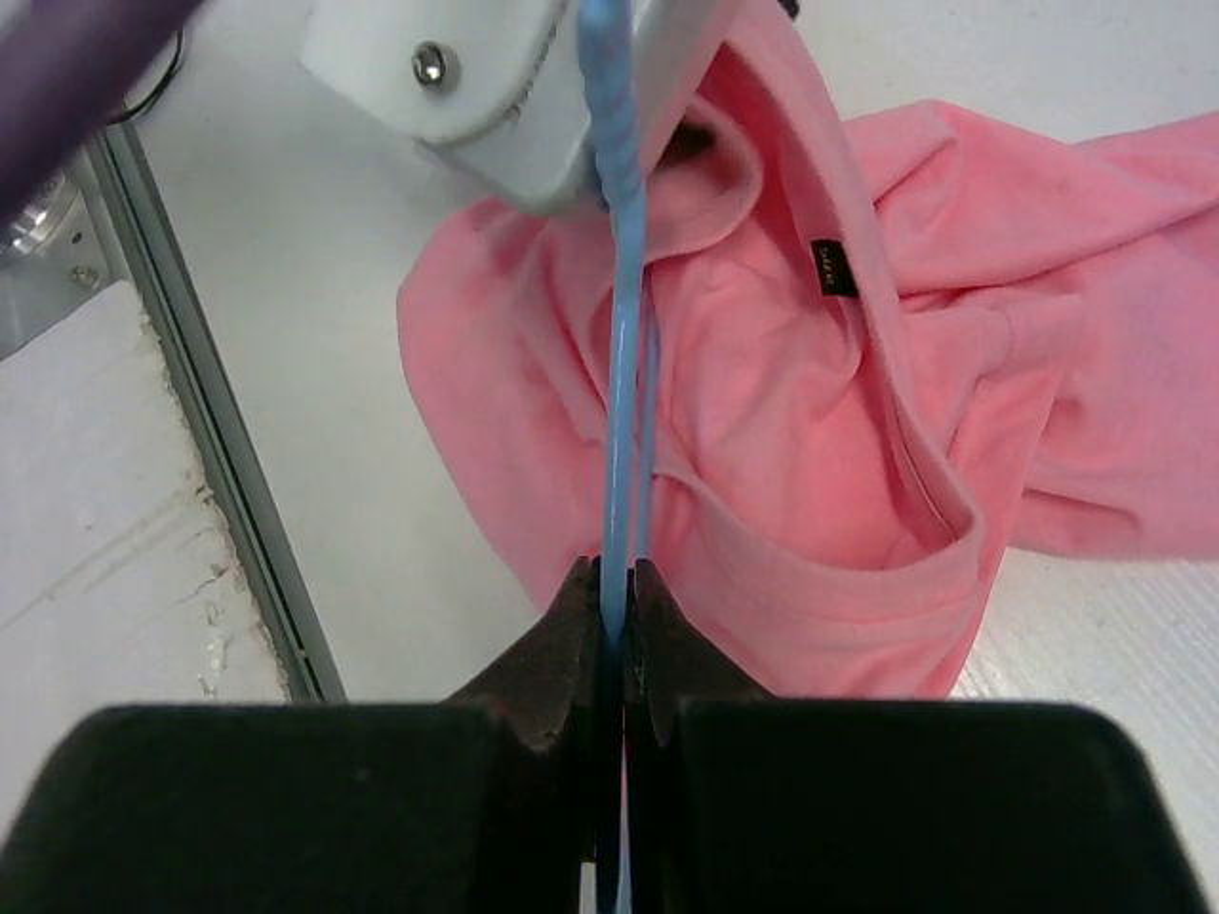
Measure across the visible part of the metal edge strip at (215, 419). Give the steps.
Physical span ≈ 2.1 cm
Opposite edges: (193, 428), (238, 411)
Span in pixels = sqrt((238 - 193)^2 + (428 - 411)^2) = 48 px
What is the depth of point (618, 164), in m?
0.096
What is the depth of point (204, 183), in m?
0.368
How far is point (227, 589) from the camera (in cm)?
29.1
